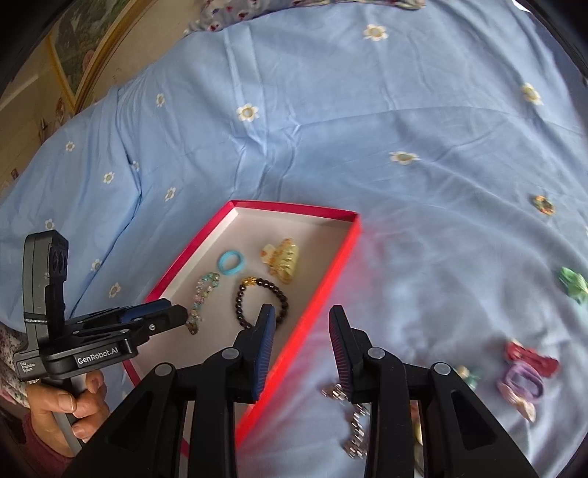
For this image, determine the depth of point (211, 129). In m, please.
0.45 metres.
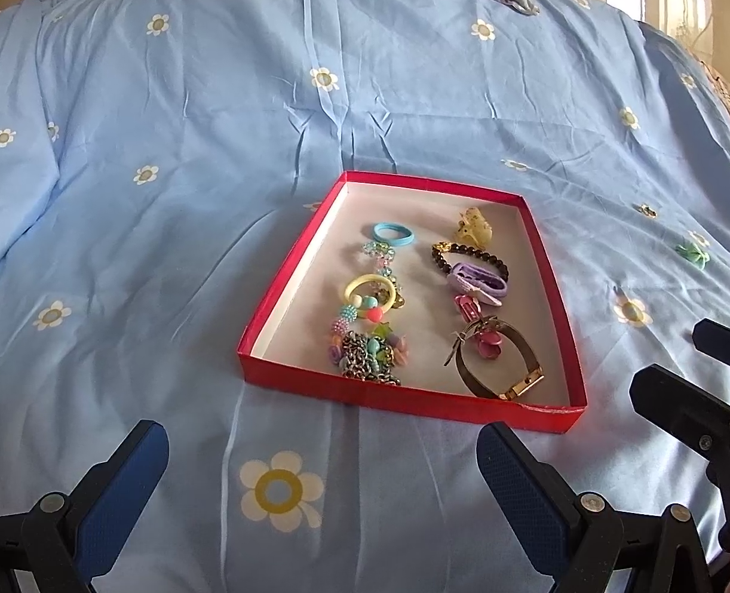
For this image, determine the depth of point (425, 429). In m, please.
0.20 metres.
